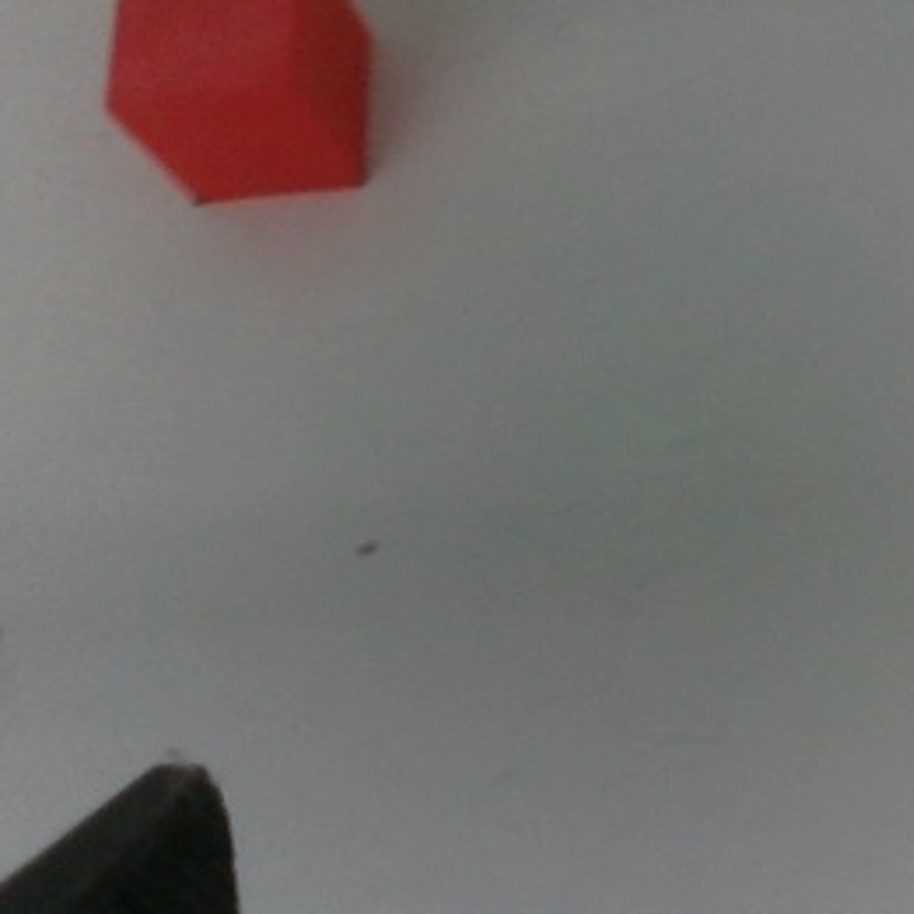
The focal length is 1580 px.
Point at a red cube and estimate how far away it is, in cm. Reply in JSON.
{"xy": [243, 36], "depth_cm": 39.5}
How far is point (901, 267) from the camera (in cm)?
39.8
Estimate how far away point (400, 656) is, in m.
0.394
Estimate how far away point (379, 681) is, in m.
0.393
